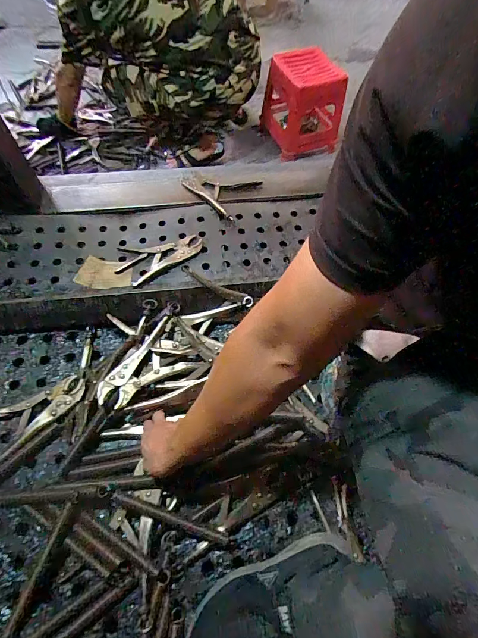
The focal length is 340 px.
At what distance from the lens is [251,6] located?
181.7cm

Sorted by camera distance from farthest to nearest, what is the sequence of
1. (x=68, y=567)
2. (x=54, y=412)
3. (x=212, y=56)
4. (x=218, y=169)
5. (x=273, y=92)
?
(x=273, y=92) → (x=212, y=56) → (x=218, y=169) → (x=54, y=412) → (x=68, y=567)

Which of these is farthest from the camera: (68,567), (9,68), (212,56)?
(9,68)

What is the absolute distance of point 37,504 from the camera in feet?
1.88

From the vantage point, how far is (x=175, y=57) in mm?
1097

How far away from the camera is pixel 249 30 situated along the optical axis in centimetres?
118.0

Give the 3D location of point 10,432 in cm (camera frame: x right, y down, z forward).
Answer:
(-42.2, 21.0, 62.2)

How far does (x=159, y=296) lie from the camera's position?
0.71 metres

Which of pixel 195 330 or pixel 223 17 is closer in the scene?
pixel 195 330

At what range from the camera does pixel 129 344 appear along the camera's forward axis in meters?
0.65

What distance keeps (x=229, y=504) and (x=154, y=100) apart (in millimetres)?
1212

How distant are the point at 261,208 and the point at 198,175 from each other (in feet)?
0.66

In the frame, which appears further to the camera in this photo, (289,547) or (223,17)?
(223,17)

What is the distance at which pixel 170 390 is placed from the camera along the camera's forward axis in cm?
63.4

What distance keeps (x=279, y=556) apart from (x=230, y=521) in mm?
93

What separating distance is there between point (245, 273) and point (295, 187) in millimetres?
325

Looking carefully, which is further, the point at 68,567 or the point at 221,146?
the point at 221,146

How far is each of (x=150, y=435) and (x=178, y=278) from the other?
0.37m

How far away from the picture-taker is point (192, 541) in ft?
1.85

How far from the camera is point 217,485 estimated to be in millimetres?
595

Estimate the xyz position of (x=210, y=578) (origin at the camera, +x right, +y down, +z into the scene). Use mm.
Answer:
(-45, 415, 540)

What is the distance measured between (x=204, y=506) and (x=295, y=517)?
161mm

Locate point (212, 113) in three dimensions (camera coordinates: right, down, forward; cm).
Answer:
(-9.6, -74.5, 122.2)
